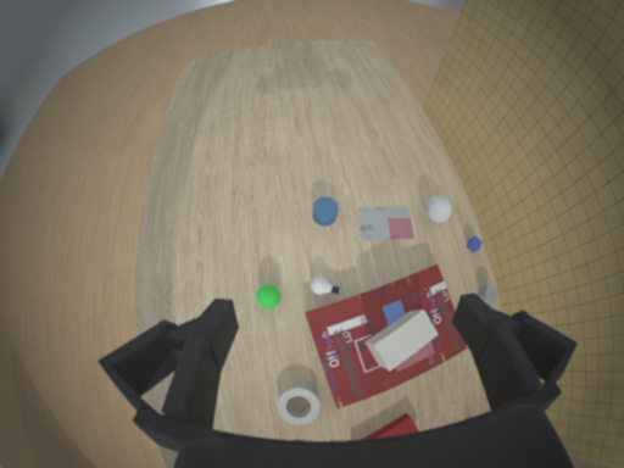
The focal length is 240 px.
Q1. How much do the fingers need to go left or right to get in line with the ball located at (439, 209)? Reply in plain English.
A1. Should be 16.7 cm to the right.

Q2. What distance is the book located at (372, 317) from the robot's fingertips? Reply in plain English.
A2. approx 21.3 cm

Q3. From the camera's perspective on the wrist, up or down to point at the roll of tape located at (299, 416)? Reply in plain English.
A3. It's down.

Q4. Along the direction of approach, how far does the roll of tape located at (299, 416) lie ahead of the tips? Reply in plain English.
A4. The roll of tape located at (299, 416): 7.4 cm.

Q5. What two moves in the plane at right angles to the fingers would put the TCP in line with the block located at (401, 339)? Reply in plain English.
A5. Jog 7.8 cm to the right and 12.5 cm down.

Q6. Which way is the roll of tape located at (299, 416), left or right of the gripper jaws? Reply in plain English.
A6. From what I can see, left.

